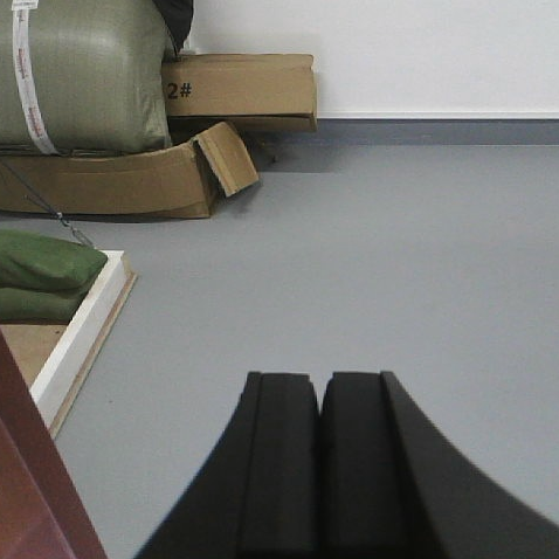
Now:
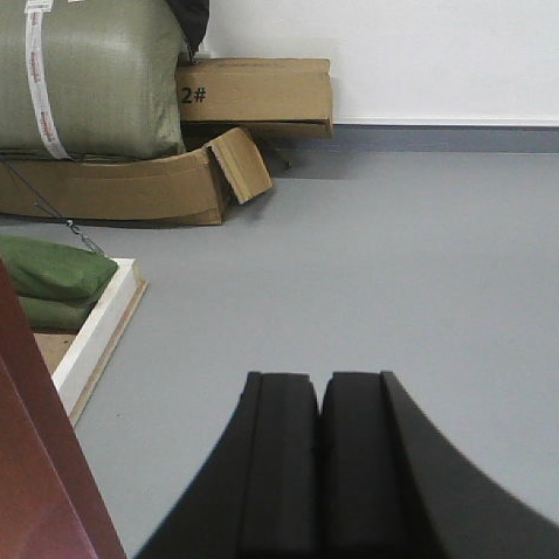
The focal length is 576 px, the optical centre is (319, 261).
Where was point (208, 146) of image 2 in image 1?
[195, 140]
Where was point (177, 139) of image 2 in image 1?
[163, 133]
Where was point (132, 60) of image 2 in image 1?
[118, 55]
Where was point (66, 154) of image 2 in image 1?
[54, 150]
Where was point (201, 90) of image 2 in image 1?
[187, 86]
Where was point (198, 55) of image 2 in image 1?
[183, 51]
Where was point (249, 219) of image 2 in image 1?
[237, 212]
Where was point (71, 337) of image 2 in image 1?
[63, 327]
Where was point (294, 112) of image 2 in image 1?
[278, 107]
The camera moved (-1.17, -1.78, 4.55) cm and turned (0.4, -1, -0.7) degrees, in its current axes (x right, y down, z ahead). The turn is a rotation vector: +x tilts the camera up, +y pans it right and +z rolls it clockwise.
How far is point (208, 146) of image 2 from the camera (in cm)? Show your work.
Same point in image 1: (195, 140)
Lens distortion: small
Without the rotation = (195, 140) rotated by (-0.4, 1, 0.7) degrees = (207, 143)
Disparity in y = 143 − 146 = -3 px, too small to triangulate
Depth by eye ≈ 174.1 cm
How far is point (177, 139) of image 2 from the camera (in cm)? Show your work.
Same point in image 1: (163, 133)
Lens distortion: small
Without the rotation = (163, 133) rotated by (-0.4, 1, 0.7) degrees = (176, 136)
Disparity in y = 136 − 139 = -3 px, too small to triangulate
Depth by eye ≈ 170.0 cm
